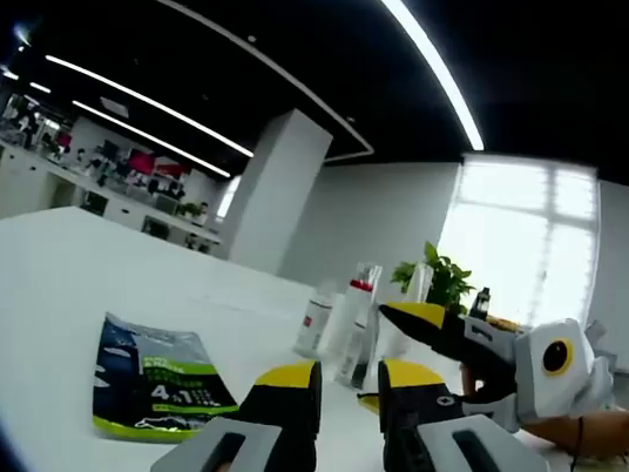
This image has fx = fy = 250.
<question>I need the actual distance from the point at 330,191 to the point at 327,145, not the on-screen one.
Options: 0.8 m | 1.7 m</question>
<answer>0.8 m</answer>
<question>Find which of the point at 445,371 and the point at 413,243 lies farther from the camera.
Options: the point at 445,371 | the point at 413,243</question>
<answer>the point at 413,243</answer>
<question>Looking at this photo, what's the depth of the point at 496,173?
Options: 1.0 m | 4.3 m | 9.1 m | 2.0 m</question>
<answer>2.0 m</answer>
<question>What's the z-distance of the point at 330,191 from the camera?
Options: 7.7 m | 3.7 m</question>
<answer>3.7 m</answer>
